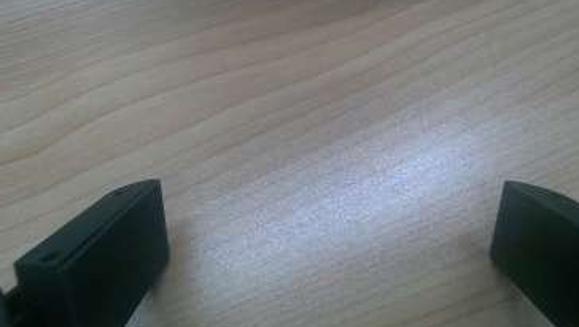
In camera coordinates, pixel (116,53) has a depth of eighteen centimetres.
Looking through the camera, pixel (517,116) is about fifteen centimetres away.
Of pixel (377,254) and pixel (18,145), the one sitting further away is pixel (18,145).
The camera is separated from pixel (414,54) by seventeen centimetres.
The estimated distance from pixel (132,145) to pixel (517,116) is seventeen centimetres.
From where the picture was taken, pixel (562,100) is about fifteen centimetres away.
